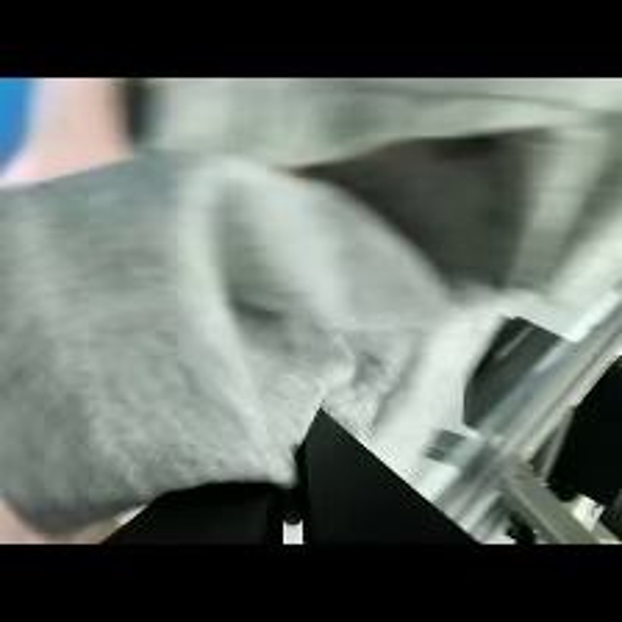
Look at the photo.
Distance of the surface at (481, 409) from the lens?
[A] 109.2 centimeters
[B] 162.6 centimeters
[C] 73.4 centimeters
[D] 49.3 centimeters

[D]

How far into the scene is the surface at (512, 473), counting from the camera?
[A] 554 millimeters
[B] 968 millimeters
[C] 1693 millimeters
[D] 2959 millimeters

[A]

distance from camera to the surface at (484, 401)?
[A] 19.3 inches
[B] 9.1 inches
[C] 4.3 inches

[A]

